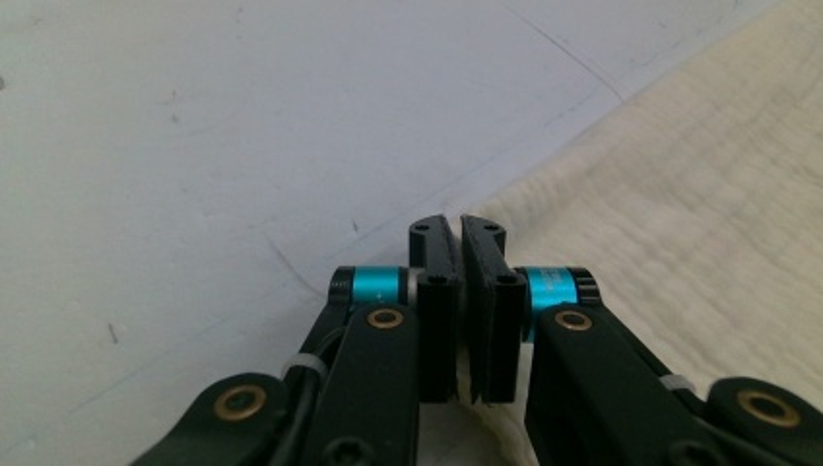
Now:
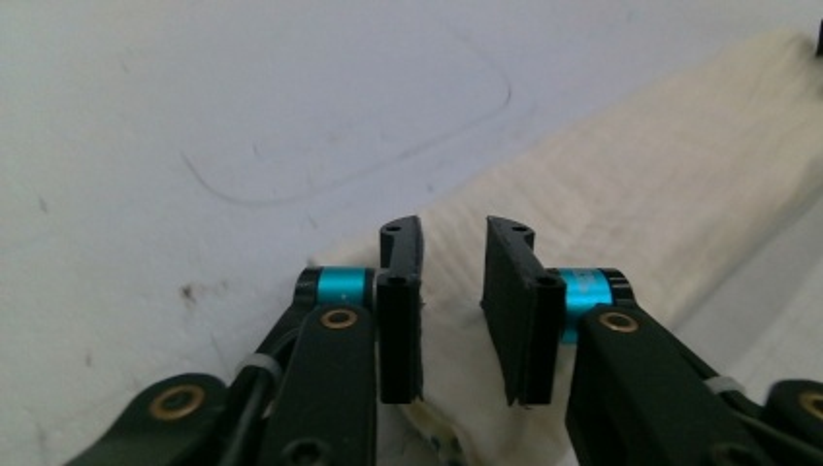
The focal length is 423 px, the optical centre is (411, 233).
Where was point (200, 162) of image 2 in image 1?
[289, 250]
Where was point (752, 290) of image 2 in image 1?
out of view
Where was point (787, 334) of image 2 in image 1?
out of view
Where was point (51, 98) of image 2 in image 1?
[92, 171]
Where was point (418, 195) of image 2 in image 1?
hidden
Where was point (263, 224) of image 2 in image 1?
hidden
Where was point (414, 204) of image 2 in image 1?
hidden
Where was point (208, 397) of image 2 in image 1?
on the gripper
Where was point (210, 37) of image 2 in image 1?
[264, 67]
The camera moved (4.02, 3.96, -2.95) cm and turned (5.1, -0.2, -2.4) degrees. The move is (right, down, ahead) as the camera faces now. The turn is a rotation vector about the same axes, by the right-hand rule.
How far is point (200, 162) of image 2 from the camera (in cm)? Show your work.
Same point in image 1: (289, 250)
Lens distortion: small
Corrected for the turn = (289, 250) rotated by (-5.1, 0.2, 2.4) degrees = (288, 283)
Shift in y = 283 - 162 = 121 px
Pixels from centre = 283 - 233 = 50 px
Depth = (focal length · move down - pixels from centre · move ahead) / shift = (423 · 3.96 - 50 · (-2.95)) / 121 = (1675.08 - (-147.5)) / 121 = 1822.58 / 121 = 15.1 cm
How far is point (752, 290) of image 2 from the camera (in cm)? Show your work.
Same point in image 1: out of view, so can't triangulate
Estimated depth ≈ 14.8 cm
